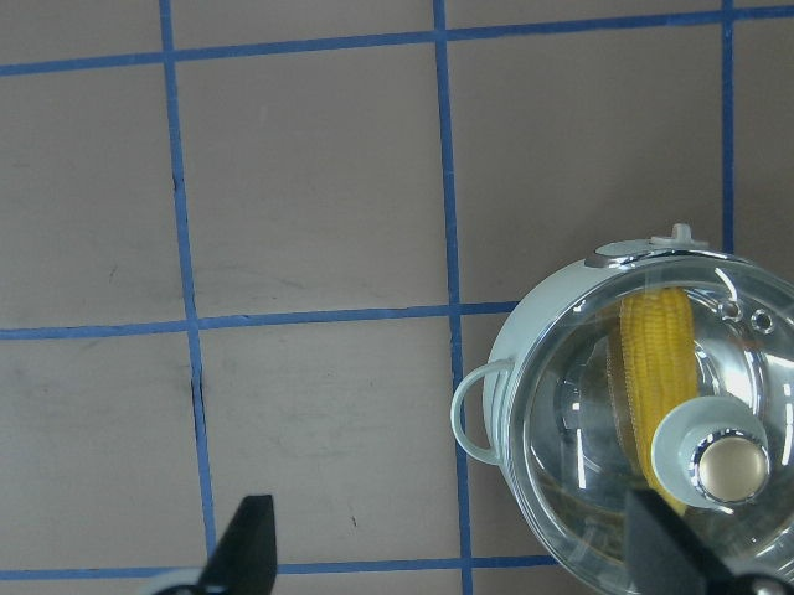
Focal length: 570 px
**How far past the fingertips, in the pointing direction, is the pot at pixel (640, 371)?**
26.4cm

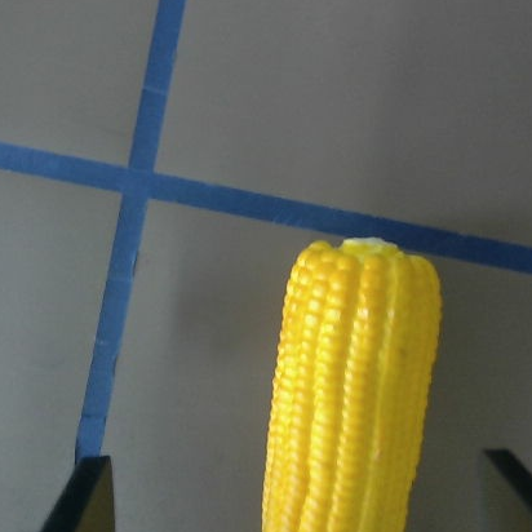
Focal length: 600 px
**How far past the fingertips, in the pointing direction, is the corn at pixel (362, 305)?**
2.8cm

